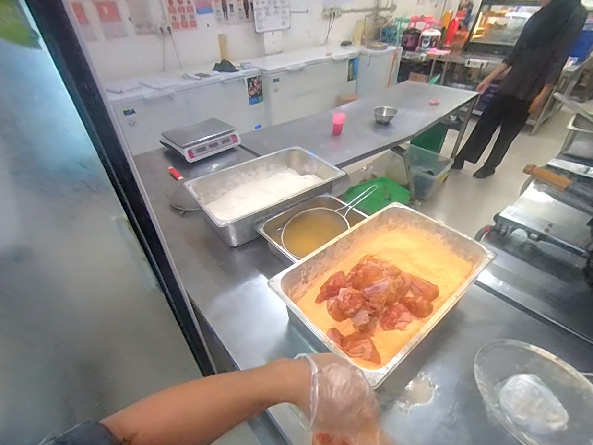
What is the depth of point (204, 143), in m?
1.55
